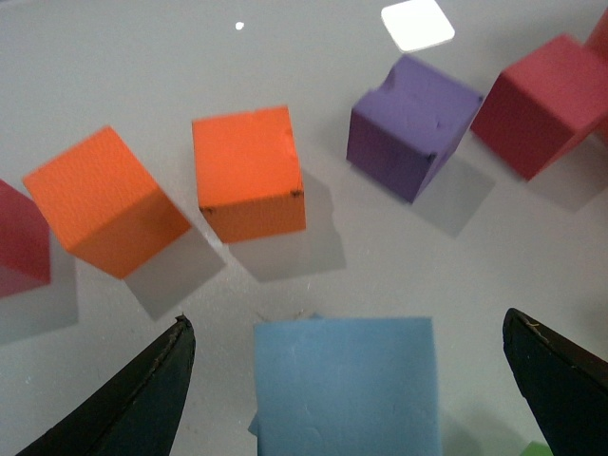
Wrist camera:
### How far must the jaws travel forward to reach the level of the purple cube near (410, 123)? (Unit: inches)
5.9 in

### Please check if the fingers are aligned to the purple cube near (410, 123) within 1 in.
No

